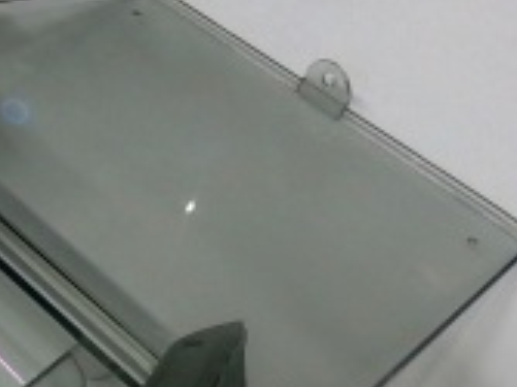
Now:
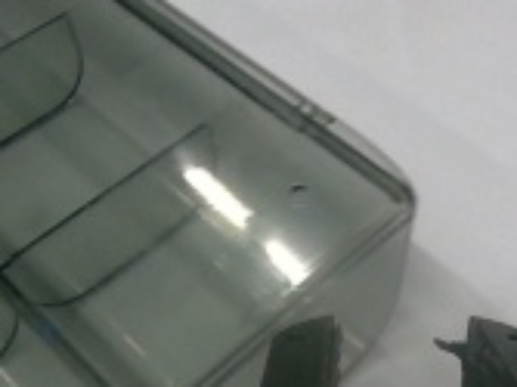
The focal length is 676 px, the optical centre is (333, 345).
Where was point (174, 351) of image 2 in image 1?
out of view
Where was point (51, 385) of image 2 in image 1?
out of view
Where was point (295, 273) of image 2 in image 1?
out of view
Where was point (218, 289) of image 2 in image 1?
out of view
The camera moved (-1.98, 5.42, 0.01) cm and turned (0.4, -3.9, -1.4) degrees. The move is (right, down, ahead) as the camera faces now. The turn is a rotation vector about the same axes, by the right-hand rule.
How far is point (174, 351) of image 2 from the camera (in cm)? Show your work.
Match in image 1: out of view, so can't triangulate
Depth by eye ~ 16.0 cm
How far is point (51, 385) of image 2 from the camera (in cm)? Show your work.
Match in image 1: out of view, so can't triangulate
Depth by eye ~ 15.5 cm
